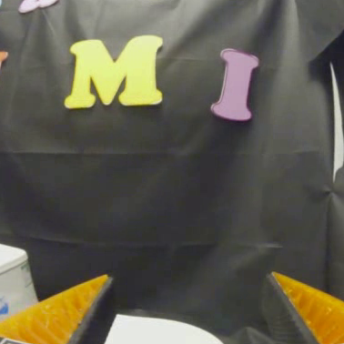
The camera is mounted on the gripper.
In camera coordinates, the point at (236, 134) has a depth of 40.8 in.
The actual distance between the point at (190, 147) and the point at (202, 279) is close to 22.6 in.
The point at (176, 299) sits 41.6 in from the camera.
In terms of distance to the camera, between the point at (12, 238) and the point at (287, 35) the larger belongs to the point at (12, 238).
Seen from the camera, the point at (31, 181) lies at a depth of 44.3 in.
